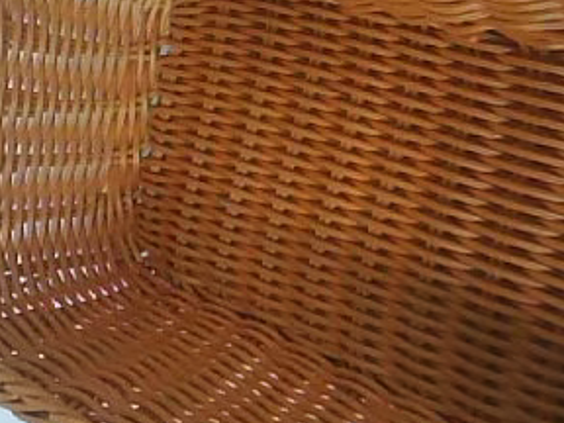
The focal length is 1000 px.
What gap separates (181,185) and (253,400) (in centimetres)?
10.2

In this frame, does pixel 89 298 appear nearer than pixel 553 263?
No

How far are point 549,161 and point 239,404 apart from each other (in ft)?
0.42

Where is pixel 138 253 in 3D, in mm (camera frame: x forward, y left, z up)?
(414, 61, -18)

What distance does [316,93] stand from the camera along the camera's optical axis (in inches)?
14.03

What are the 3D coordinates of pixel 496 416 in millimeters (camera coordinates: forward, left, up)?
(315, -67, -65)

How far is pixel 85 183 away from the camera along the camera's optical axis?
15.82 inches

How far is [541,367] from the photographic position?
304 mm

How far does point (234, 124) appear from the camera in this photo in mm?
379

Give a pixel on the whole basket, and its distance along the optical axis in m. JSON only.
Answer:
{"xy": [418, 206], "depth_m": 0.330}

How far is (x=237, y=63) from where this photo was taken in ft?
1.24

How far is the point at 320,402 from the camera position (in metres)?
0.34

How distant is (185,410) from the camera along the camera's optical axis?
1.089 feet

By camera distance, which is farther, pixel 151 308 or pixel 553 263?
pixel 151 308

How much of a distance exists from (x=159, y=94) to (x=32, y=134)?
5.4cm

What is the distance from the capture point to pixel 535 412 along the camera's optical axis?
30.7cm
